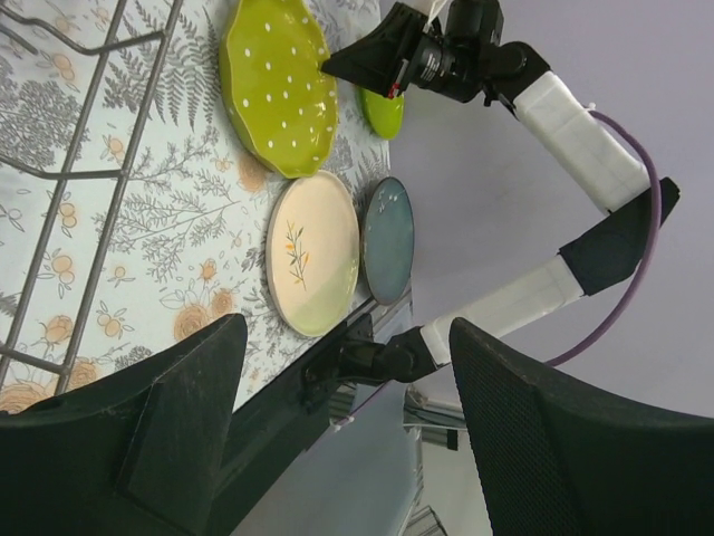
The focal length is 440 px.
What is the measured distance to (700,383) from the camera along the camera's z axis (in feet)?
2.303

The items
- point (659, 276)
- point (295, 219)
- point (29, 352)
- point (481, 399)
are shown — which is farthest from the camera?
point (659, 276)

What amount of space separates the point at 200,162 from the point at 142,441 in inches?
13.92

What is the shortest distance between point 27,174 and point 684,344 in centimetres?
87.2

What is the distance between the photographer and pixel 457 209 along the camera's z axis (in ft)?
2.591

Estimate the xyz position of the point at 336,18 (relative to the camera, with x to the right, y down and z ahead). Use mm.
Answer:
(-16, -339, 582)

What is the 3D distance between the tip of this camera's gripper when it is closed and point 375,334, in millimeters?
617

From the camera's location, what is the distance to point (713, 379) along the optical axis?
2.266ft

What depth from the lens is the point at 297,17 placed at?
0.484 meters

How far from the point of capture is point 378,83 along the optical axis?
0.545 meters

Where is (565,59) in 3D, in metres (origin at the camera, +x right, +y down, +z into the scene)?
(0.326, -0.319, 0.651)

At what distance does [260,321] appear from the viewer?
480mm

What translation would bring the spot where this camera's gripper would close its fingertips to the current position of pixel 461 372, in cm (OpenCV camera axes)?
(3.5, 1.2, -1.8)

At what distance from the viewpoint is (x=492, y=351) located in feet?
0.353

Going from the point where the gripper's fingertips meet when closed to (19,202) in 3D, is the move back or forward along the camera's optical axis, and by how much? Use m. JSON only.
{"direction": "forward", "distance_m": 0.117}

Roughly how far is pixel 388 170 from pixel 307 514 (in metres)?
0.553

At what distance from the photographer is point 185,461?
0.318 ft

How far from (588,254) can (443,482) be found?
95.64 inches

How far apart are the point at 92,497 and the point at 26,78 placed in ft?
0.981

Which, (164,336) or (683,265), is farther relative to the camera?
(683,265)

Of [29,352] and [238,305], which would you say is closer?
[29,352]

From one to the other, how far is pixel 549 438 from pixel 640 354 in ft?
2.653

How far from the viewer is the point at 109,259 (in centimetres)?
32.1

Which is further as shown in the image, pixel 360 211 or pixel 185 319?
pixel 360 211

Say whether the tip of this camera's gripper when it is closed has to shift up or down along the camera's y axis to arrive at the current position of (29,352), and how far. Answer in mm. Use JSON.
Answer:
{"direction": "down", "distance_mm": 33}

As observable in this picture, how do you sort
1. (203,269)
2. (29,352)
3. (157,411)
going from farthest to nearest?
1. (203,269)
2. (29,352)
3. (157,411)

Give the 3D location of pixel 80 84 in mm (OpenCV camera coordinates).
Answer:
(-183, -128, 296)
